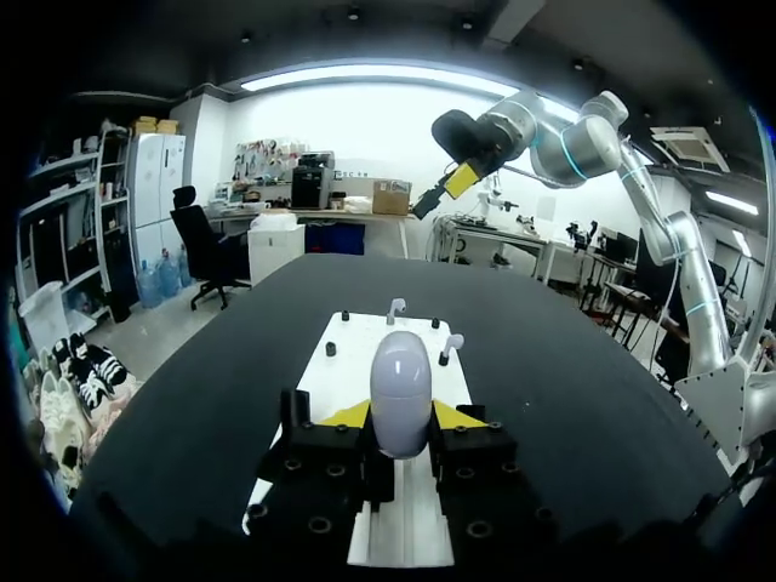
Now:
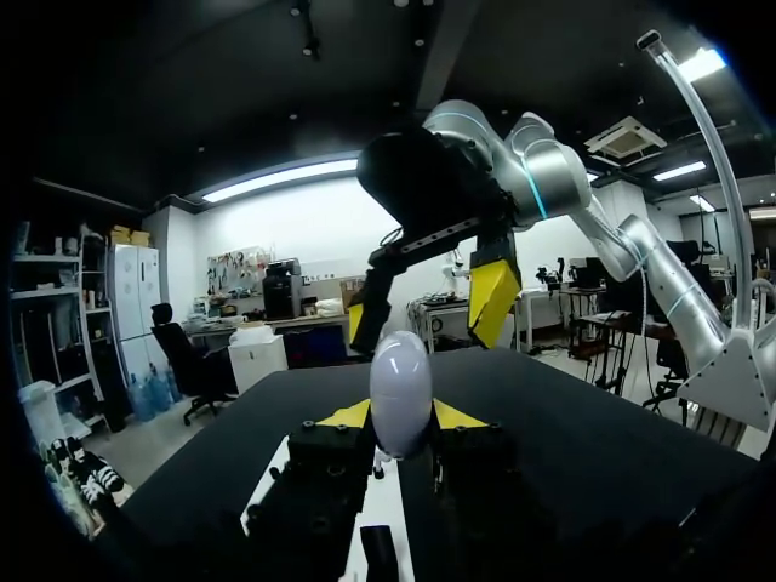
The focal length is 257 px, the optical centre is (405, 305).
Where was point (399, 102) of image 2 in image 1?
[471, 25]
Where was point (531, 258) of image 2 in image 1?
[568, 211]
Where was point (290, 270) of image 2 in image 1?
[324, 163]
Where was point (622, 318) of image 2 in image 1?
[642, 300]
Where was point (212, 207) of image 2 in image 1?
[249, 96]
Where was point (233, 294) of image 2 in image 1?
[259, 180]
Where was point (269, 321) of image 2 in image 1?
[294, 210]
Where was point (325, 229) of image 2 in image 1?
[367, 129]
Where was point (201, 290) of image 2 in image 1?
[226, 176]
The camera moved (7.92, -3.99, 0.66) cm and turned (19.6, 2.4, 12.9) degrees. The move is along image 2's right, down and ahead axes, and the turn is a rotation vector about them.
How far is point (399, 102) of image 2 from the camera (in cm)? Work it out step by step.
Match in image 1: (471, 25)
Lens distortion: too large to triangulate
Depth by eye ≈ 240.2 cm
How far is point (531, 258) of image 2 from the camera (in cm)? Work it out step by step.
Match in image 1: (568, 211)
Lens distortion: too large to triangulate
Depth by eye ≈ 318.2 cm
